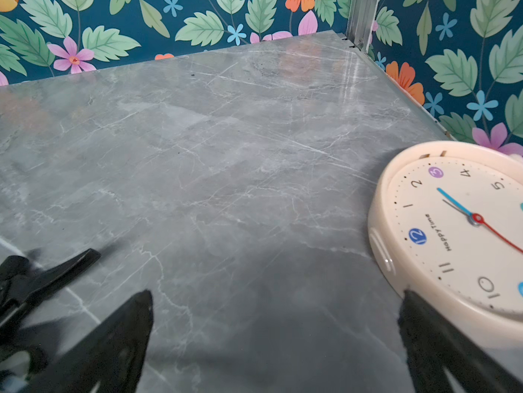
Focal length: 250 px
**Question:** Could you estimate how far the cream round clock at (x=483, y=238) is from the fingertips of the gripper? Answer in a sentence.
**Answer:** From the fingertips, the distance to the cream round clock at (x=483, y=238) comes to 145 mm.

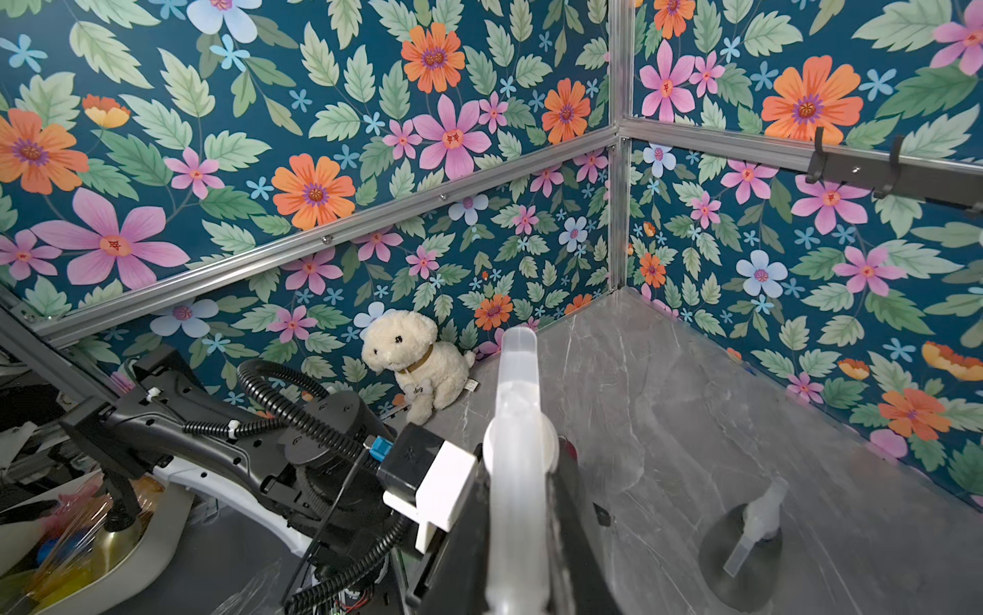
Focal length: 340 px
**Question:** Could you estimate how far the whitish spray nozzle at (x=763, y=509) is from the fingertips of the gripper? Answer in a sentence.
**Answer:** From the fingertips, the distance to the whitish spray nozzle at (x=763, y=509) comes to 399 mm.

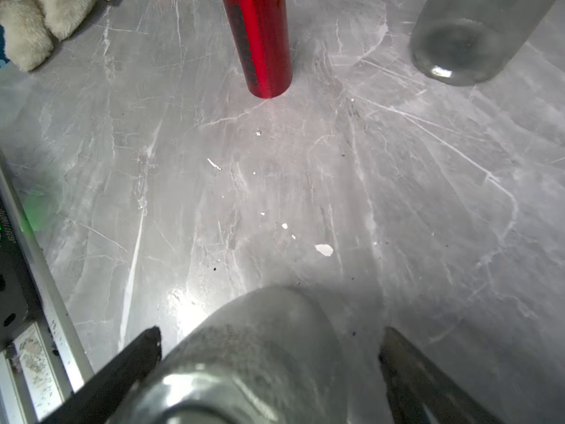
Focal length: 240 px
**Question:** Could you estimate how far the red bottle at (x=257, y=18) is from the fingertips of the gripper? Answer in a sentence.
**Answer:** From the fingertips, the distance to the red bottle at (x=257, y=18) comes to 204 mm.

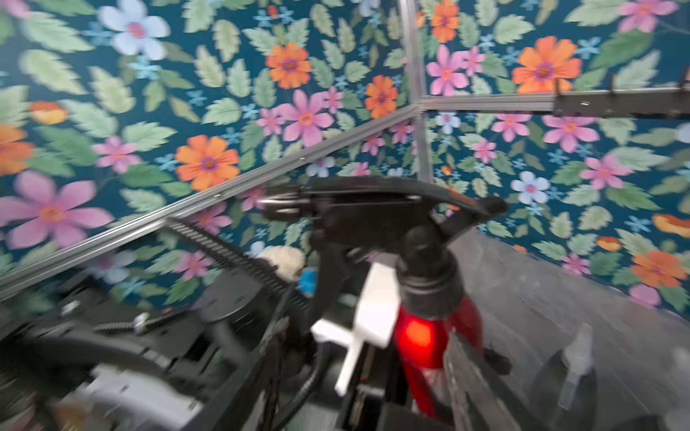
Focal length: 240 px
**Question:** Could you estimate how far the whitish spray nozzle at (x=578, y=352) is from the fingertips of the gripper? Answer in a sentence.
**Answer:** From the fingertips, the distance to the whitish spray nozzle at (x=578, y=352) comes to 371 mm.

